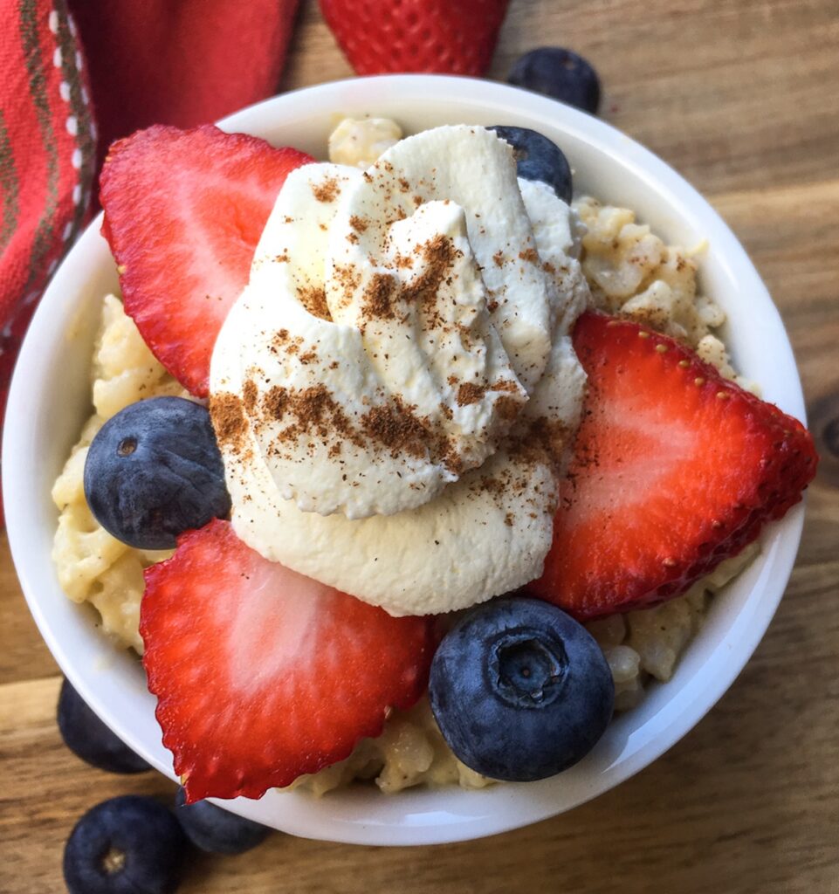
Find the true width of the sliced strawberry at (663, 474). ~2.7 centimetres.
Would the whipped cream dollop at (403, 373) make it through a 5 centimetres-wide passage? Yes.
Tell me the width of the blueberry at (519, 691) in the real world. ~1.7 centimetres.
